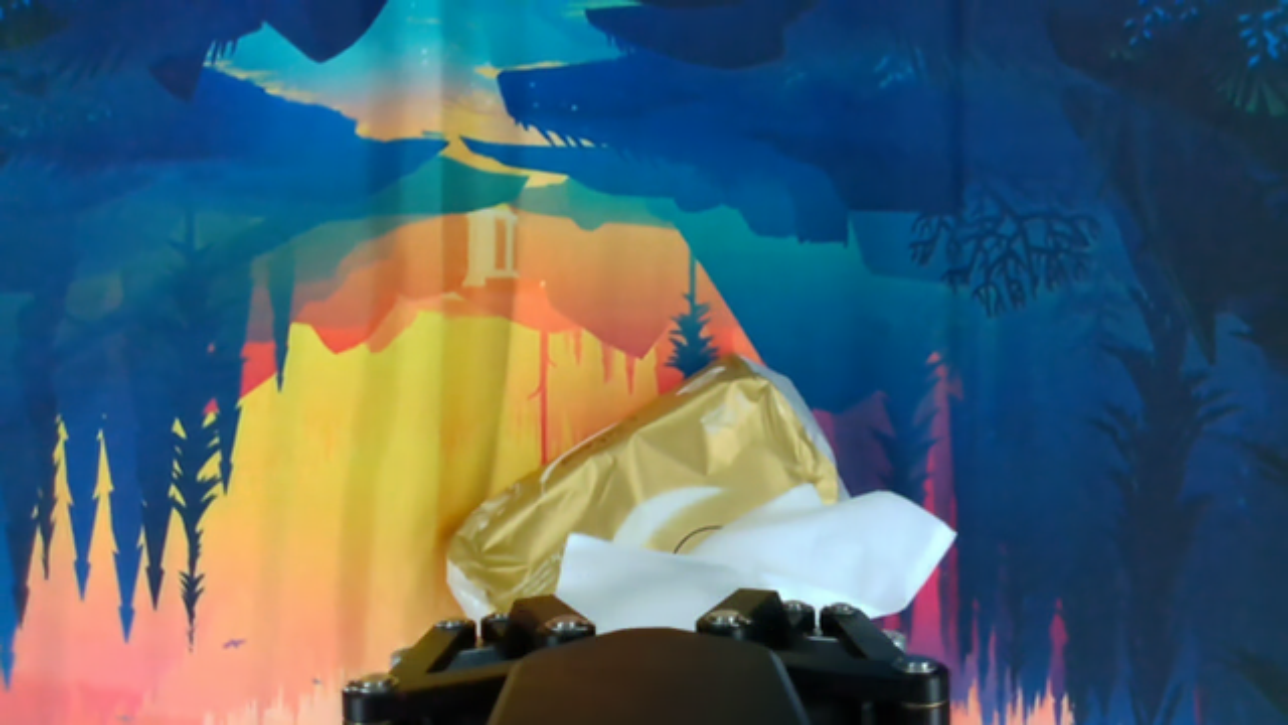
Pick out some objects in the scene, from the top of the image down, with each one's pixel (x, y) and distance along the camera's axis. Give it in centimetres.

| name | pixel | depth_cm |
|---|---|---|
| gold tissue pack | [735, 438] | 30.7 |
| white tissue | [874, 552] | 26.6 |

